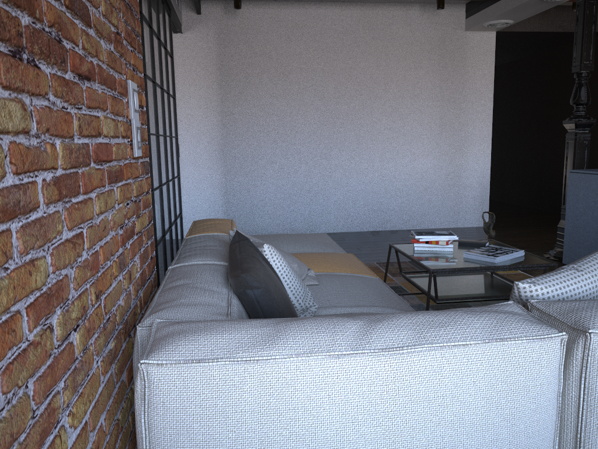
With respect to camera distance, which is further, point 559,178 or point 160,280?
point 559,178

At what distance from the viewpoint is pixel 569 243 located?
4492mm

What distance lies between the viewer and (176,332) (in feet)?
4.08

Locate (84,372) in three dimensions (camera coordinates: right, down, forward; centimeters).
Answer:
(-47, 32, 114)

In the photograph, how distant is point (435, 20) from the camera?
245 inches

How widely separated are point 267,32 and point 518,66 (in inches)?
189

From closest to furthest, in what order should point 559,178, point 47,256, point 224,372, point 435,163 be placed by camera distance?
point 47,256 < point 224,372 < point 435,163 < point 559,178

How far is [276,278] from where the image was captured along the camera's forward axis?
1.90 m

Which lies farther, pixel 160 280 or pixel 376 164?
pixel 376 164

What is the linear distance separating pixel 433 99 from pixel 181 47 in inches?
121

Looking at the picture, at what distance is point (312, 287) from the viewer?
2483 mm

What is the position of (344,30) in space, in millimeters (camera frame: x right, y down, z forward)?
(541, -2326, 6116)

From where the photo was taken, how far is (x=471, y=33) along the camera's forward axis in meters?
6.31

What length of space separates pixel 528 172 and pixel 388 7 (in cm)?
392

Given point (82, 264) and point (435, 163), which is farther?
point (435, 163)

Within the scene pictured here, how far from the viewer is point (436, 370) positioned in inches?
47.6

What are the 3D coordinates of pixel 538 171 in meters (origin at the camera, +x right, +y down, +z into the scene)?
(3.77, -0.88, 8.15)

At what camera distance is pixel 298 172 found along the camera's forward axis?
631cm

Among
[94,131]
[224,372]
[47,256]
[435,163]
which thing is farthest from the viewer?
[435,163]

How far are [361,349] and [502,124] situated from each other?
8.95 metres

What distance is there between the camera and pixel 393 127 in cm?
637

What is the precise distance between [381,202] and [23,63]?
5.83 m

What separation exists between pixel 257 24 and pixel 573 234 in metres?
4.02
